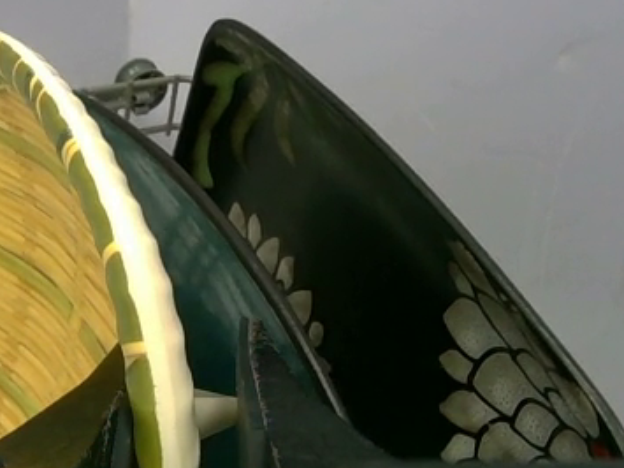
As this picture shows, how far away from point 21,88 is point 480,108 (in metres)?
0.260

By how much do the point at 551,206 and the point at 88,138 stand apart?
0.903 ft

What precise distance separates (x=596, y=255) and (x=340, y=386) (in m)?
0.155

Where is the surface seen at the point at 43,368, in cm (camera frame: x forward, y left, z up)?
(20.3, 8.2, -4.1)

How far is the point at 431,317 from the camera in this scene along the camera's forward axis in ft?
0.682

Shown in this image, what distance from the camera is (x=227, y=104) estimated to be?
256mm

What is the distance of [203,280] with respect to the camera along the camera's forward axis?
0.559ft

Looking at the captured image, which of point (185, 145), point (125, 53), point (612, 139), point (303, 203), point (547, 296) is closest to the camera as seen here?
point (303, 203)

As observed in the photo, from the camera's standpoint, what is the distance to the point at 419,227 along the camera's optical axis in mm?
196

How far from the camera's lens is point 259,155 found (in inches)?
10.21

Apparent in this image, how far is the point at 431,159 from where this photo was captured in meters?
0.381

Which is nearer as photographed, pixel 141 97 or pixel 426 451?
pixel 426 451

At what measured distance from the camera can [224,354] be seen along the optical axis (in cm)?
16.9

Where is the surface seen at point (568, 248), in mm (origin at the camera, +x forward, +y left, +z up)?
(343, -119, -7)

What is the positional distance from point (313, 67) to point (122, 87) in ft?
0.373

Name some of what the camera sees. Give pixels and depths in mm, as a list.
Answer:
- plain teal plate [208, 284]: 170 mm
- yellow ribbed plate [20, 280]: 201 mm
- black floral plate [406, 307]: 215 mm

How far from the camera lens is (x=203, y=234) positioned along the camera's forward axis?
16.9 cm

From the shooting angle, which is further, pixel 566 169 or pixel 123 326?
pixel 566 169
